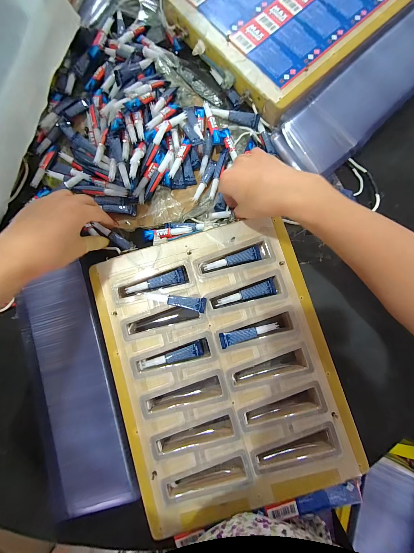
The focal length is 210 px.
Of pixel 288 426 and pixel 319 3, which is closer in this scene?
pixel 288 426

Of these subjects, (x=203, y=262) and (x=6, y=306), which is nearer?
(x=203, y=262)

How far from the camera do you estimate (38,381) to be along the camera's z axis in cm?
28.8

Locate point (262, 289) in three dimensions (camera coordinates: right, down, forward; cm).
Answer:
(7.4, 1.7, 28.4)

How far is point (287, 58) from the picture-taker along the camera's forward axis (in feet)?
1.05

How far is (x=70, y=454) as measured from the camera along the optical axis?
0.28 meters

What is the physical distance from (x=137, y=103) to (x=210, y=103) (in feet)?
0.40

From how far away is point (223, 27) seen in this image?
0.33 metres

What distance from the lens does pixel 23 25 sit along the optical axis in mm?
289

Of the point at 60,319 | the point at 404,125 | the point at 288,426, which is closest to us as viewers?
the point at 288,426

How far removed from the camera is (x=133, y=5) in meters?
0.38

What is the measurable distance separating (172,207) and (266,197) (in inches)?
6.57

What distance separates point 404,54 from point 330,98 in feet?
0.47

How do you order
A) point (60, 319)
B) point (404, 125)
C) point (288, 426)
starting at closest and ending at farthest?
point (288, 426) → point (60, 319) → point (404, 125)

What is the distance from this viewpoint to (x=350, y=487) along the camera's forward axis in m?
0.26

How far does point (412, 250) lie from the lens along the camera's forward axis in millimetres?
188

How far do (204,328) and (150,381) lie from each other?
0.313 ft

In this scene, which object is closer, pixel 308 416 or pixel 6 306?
pixel 308 416

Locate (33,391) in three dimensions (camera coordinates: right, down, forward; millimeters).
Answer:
(-236, 155, 288)

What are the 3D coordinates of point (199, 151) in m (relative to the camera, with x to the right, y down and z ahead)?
(-0.012, -0.199, 0.339)

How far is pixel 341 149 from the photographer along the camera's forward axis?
12.31 inches

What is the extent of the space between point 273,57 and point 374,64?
0.16 meters

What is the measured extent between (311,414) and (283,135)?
392 mm
